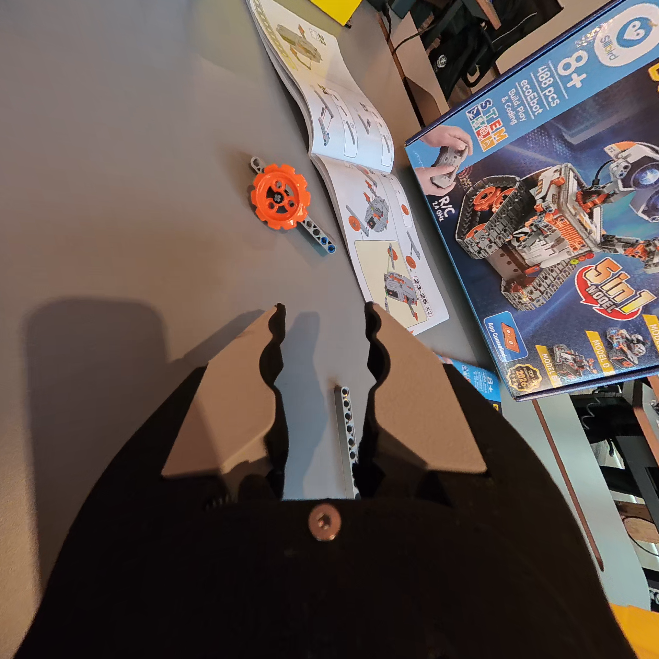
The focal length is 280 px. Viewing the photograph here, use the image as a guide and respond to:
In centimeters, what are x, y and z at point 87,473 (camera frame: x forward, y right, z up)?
(10.9, -9.5, -5.7)

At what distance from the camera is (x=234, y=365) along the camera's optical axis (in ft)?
0.305

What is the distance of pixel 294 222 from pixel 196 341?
0.339 feet

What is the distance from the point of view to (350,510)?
0.052 meters

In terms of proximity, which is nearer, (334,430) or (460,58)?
(334,430)

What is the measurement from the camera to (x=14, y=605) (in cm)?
9.0

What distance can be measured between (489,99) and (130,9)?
31.2cm

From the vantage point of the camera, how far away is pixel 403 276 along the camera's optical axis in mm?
283

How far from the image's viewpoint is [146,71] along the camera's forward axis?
0.571 ft

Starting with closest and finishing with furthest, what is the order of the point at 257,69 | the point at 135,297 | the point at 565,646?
the point at 565,646, the point at 135,297, the point at 257,69

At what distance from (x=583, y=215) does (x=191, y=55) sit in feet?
1.171

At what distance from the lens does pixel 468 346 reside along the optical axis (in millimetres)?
325

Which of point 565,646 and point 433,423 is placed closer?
point 565,646

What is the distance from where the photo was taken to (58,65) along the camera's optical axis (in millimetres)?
145

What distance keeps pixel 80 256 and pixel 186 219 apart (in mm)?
56

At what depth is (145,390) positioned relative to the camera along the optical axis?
0.128m

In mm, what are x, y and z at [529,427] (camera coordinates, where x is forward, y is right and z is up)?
(365, 264, -130)
